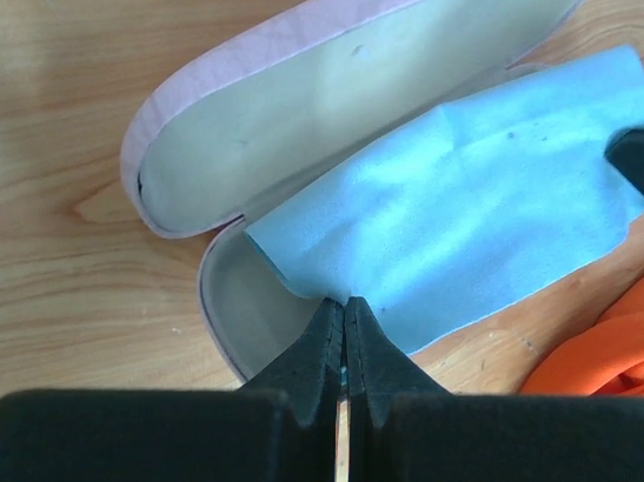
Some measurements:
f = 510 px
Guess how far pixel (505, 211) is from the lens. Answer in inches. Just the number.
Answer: 6.3
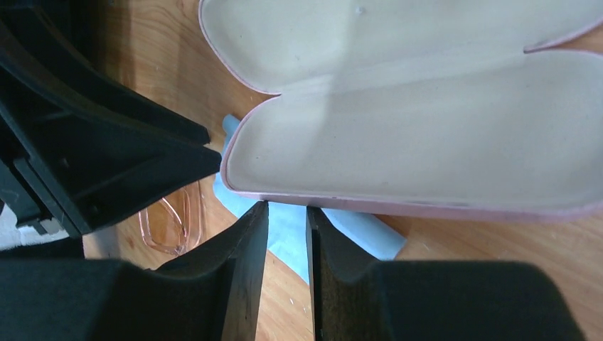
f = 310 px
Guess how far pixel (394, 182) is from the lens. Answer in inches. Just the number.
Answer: 4.6
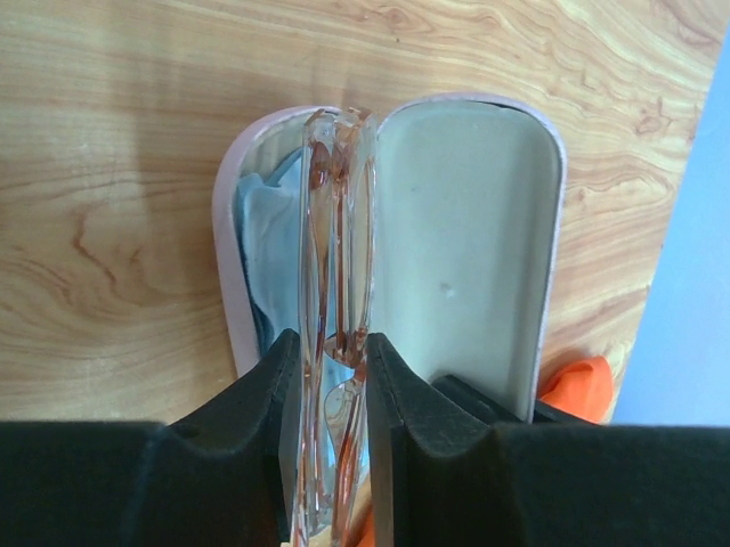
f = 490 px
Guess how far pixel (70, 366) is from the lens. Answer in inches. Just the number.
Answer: 5.2
